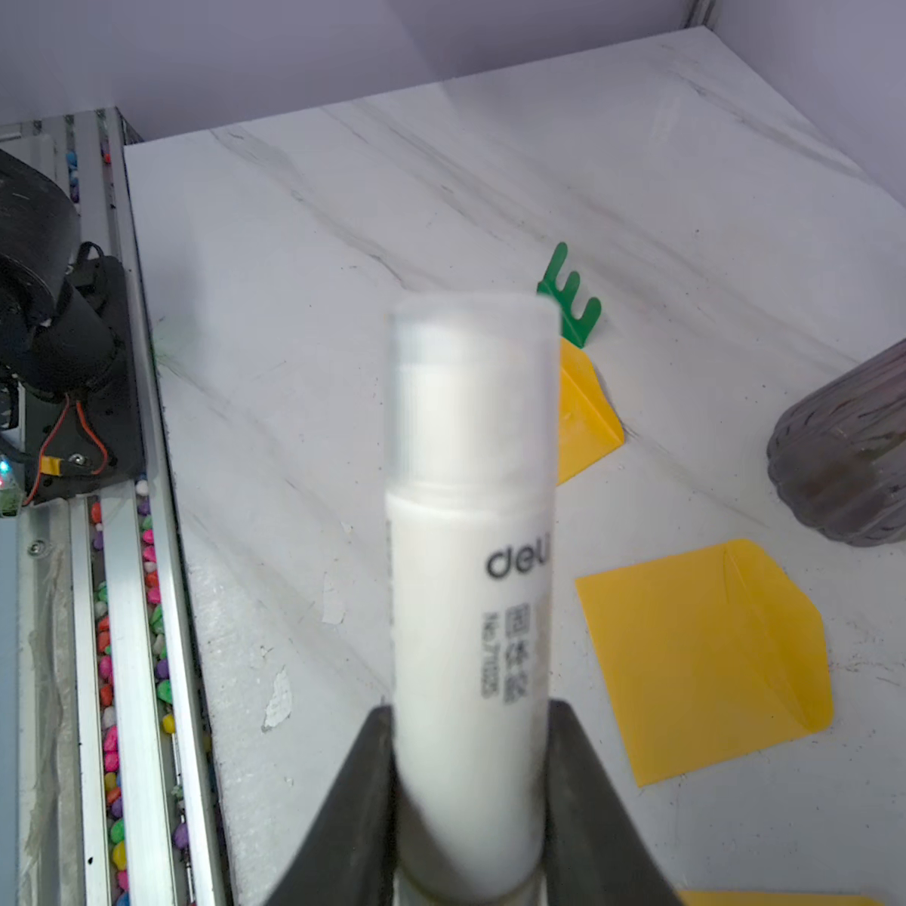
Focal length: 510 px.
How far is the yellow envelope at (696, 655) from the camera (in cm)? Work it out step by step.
Actual span ≈ 14.1 cm
Edges: (606, 683), (820, 618)
Span in pixels = √((820 − 606)² + (683 − 618)²) = 224 px
Depth = focal length × actual span ÷ span in pixels = 510 × 14.1 ÷ 224 = 32.1 cm
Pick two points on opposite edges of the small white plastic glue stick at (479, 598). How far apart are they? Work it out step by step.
Actual span ≈ 2.2 cm
Edges: (391, 597), (548, 600)
Span in pixels = √((548 − 391)² + (600 − 597)²) = 157 px
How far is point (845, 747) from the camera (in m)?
0.29
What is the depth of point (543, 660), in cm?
7.6
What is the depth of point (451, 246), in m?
0.46
